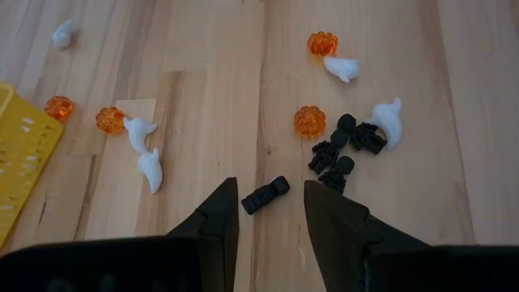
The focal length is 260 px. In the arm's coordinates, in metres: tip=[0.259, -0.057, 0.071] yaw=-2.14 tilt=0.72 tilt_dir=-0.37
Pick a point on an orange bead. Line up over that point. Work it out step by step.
Orange bead: at (309, 118)
Going straight down, the gripper lands at: (295, 213)
Error right in the picture ≈ 0.014 m
Error up in the picture ≈ 0.066 m
Picture right, in the arm's axes = (cos(yaw), sin(yaw)) = (cos(-2.14), sin(-2.14)) = (-0.539, -0.842)
Picture up, in the arm's axes = (-sin(yaw), cos(yaw)) = (0.842, -0.539)
Move = error right × picture right + error up × picture up = 0.014 × (-0.539, -0.842) + 0.066 × (0.842, -0.539) = (0.048, -0.047) m
Goal = tip + move = (0.259, -0.057) + (0.048, -0.047) = (0.307, -0.104) m
Length of the move = √(0.048² + (-0.047)²) = 0.067 m
Lined up before the move (within 0.02 m)? 0.067 ≥ 0.02, so no
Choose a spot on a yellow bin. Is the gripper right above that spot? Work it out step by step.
Yellow bin: at (31, 130)
Going straight down, the gripper lands at: (295, 213)
Error right in the picture ≈ -0.206 m
Error up in the picture ≈ 0.066 m
Picture right, in the arm's axes = (cos(yaw), sin(yaw)) = (cos(-2.14), sin(-2.14)) = (-0.539, -0.842)
Picture up, in the arm's axes = (-sin(yaw), cos(yaw)) = (0.842, -0.539)
Move = error right × picture right + error up × picture up = -0.206 × (-0.539, -0.842) + 0.066 × (0.842, -0.539) = (0.167, 0.138) m
Goal = tip + move = (0.259, -0.057) + (0.167, 0.138) = (0.426, 0.081) m
Length of the move = √(0.167² + 0.138²) = 0.217 m
Lined up (within 0.02 m)? 0.217 ≥ 0.02, so no
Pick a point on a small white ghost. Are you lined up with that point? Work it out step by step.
Small white ghost: at (343, 67)
Going straight down, the gripper lands at: (295, 213)
Error right in the picture ≈ 0.040 m
Error up in the picture ≈ 0.102 m
Picture right, in the arm's axes = (cos(yaw), sin(yaw)) = (cos(-2.14), sin(-2.14)) = (-0.539, -0.842)
Picture up, in the arm's axes = (-sin(yaw), cos(yaw)) = (0.842, -0.539)
Move = error right × picture right + error up × picture up = 0.040 × (-0.539, -0.842) + 0.102 × (0.842, -0.539) = (0.064, -0.089) m
Goal = tip + move = (0.259, -0.057) + (0.064, -0.089) = (0.323, -0.146) m
Length of the move = √(0.064² + (-0.089)²) = 0.110 m
Lined up (within 0.02 m)? 0.110 ≥ 0.02, so no
